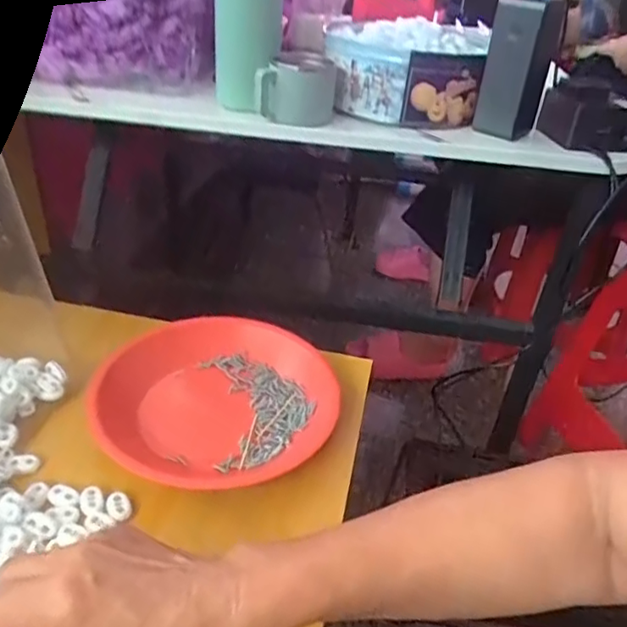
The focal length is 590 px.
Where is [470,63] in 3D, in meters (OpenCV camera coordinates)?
(0.167, -0.265, 0.632)

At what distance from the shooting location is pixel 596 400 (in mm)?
1260

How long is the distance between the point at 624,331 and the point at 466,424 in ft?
1.21

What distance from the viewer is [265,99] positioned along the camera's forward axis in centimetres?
60.0

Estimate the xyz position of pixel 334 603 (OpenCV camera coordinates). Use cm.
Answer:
(1.1, 15.1, 30.9)

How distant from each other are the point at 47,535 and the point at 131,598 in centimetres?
12.5

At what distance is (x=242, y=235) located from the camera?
1.74 meters

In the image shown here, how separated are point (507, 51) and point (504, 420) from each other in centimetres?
89.7

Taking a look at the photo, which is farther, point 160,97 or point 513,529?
point 160,97

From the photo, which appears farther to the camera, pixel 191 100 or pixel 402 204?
pixel 402 204

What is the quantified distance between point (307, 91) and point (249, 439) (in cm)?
35.6

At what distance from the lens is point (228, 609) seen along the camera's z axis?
29.4 cm

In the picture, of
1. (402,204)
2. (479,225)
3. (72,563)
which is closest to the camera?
(72,563)

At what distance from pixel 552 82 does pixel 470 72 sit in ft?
0.33

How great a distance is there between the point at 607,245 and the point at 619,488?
1035 mm

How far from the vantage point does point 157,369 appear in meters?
0.52

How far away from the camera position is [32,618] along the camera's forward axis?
28.1 centimetres

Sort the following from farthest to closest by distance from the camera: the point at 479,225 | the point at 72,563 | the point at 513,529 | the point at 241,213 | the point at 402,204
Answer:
1. the point at 402,204
2. the point at 241,213
3. the point at 479,225
4. the point at 513,529
5. the point at 72,563

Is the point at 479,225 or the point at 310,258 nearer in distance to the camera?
the point at 479,225

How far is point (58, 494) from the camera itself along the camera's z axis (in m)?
0.41

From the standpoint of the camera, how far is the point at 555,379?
3.963 ft

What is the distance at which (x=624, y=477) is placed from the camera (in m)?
0.32

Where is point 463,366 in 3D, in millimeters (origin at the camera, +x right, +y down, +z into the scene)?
(327, 116, 1299)
